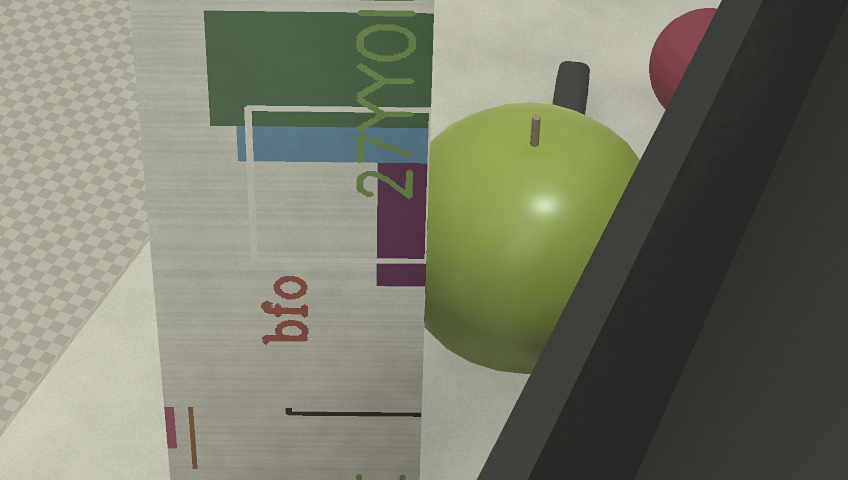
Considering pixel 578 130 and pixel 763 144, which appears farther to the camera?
pixel 763 144

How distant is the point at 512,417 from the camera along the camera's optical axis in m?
0.53

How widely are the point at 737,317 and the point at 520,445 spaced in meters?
0.21

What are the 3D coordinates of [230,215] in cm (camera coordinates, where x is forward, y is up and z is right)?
(55.1, 0.6, -4.6)

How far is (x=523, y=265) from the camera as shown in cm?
65.3

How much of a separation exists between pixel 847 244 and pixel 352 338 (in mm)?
224

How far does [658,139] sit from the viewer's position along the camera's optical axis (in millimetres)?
601

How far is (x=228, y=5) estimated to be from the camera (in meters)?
0.51

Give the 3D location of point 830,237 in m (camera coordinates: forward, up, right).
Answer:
(0.745, 0.001, 0.130)

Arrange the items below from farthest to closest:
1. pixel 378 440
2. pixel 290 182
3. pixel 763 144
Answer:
pixel 763 144, pixel 378 440, pixel 290 182

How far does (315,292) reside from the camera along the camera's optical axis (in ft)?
1.87

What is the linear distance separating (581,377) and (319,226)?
7.1cm

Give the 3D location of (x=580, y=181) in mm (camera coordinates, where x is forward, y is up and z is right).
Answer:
(659, 17, 44)

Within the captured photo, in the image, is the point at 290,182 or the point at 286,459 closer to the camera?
the point at 290,182

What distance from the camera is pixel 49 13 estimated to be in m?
1.93

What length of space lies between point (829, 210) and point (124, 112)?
1.15 meters

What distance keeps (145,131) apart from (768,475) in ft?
0.77

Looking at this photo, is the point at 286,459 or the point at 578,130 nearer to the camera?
the point at 286,459

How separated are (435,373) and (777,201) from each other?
0.13m

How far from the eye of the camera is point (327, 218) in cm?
55.1

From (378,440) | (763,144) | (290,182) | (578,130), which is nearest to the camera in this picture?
(290,182)

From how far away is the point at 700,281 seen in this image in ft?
2.24

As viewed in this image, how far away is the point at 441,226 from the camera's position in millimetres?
661
